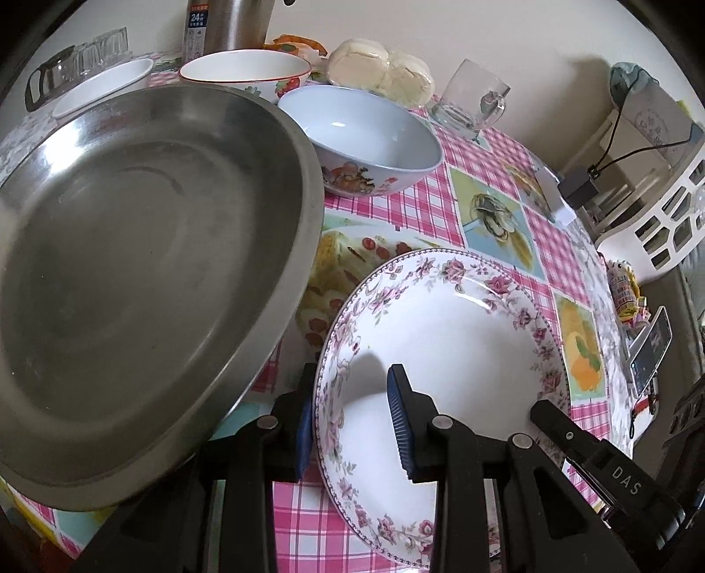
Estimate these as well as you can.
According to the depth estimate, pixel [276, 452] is 66 mm from the camera.
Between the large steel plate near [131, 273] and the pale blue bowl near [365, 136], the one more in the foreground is the large steel plate.
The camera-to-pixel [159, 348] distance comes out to 84 mm.
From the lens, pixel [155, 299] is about 91 mm away.
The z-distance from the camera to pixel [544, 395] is 147 mm.
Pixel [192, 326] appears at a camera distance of 92 mm.
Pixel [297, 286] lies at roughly 77 mm from the camera.
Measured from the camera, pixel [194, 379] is 82 mm away.
